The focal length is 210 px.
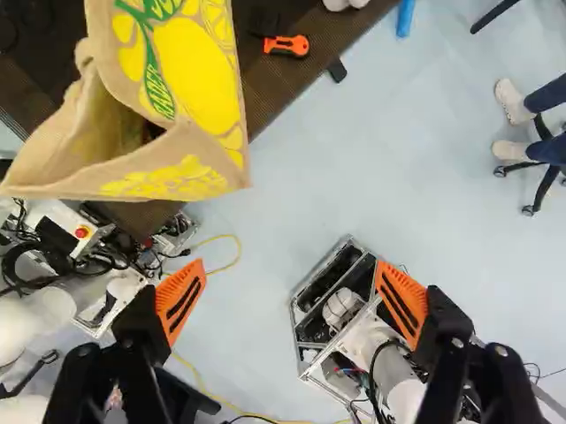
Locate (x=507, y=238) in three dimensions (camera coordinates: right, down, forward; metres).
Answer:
(1.415, 0.107, 1.338)

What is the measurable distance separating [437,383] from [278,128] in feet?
3.83

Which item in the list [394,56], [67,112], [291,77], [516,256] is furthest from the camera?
[516,256]

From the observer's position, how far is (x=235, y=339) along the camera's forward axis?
131.5 cm

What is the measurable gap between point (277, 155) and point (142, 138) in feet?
2.75

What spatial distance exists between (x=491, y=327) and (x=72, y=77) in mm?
2426

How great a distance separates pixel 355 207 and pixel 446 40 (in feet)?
3.35

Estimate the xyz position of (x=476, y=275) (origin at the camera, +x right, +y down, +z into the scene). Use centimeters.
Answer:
(122.9, 35.5, 136.9)

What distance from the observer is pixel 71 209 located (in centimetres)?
58.9

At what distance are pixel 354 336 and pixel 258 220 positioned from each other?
737mm

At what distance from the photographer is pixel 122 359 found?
9.6 cm

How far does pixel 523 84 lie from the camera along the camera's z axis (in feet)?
3.81

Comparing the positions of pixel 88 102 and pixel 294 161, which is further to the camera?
pixel 294 161

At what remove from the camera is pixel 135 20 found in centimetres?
24.8

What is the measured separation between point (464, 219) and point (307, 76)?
4.429 feet

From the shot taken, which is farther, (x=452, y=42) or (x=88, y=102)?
(x=452, y=42)

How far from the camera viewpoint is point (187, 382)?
132.5cm

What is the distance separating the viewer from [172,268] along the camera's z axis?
118.1 centimetres

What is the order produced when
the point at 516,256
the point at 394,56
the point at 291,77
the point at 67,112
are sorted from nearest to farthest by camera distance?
the point at 67,112
the point at 291,77
the point at 394,56
the point at 516,256

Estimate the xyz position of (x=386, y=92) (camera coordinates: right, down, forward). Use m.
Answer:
(0.519, -0.696, 1.119)

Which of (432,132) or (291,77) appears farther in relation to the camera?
(432,132)

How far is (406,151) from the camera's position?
118.3 cm

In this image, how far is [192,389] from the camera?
132.3 cm
